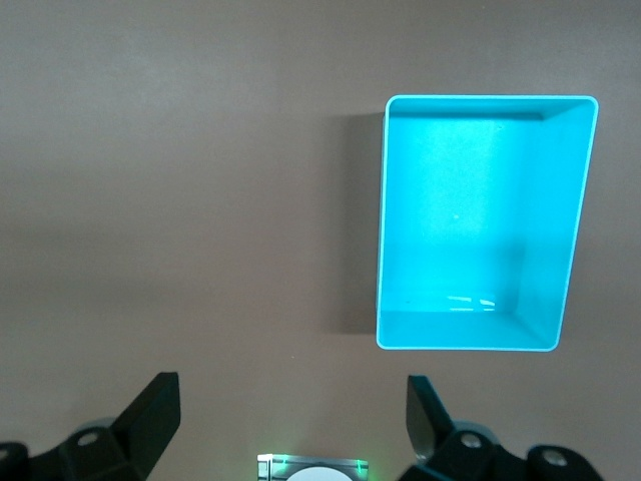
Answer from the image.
Seen from the camera, the surface at (291, 156) lies at a depth of 56.0 cm.
Of the bin located at (471, 220) and the surface at (441, 407), the one farther from the camera is the bin located at (471, 220).
The z-distance from the camera to the surface at (103, 375) is 65.7 cm.
